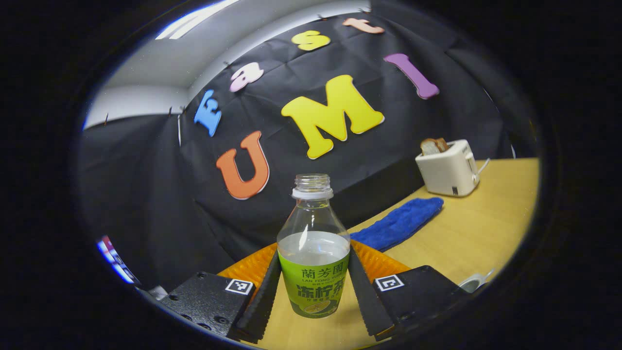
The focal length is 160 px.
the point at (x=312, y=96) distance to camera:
56 centimeters.
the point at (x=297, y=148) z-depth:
58 centimeters.
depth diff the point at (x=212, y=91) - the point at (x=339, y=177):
18 centimeters.
